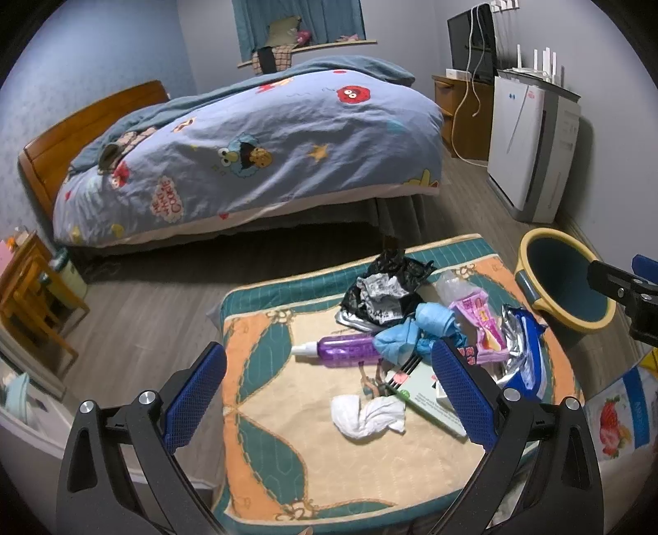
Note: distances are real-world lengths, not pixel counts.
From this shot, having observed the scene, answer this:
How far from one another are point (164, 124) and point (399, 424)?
4.068 ft

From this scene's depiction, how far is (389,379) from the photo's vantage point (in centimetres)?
28.5

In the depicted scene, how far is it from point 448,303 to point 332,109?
0.466 meters

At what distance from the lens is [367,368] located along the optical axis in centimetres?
32.1

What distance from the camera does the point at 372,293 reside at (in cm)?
34.7

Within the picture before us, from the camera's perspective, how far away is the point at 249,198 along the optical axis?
618 mm

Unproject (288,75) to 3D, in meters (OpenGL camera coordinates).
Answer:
(-0.126, 0.613, -0.611)

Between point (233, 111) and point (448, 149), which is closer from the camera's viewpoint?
point (233, 111)

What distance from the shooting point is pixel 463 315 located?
0.975ft

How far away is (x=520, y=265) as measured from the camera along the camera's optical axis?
1.164 feet

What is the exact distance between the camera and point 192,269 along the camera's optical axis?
88.1 centimetres

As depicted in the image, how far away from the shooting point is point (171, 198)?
664 millimetres

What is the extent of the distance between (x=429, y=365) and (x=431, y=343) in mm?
30

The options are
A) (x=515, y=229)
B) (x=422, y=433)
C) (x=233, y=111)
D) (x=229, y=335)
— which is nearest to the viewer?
(x=422, y=433)

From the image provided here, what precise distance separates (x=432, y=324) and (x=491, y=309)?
104 millimetres

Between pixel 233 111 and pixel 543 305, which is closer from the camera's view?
pixel 543 305

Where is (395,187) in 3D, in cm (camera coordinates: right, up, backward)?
(14.0, 18.0, -50.4)

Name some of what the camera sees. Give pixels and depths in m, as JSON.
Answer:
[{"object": "cushion", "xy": [296, 461], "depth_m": 0.240}]
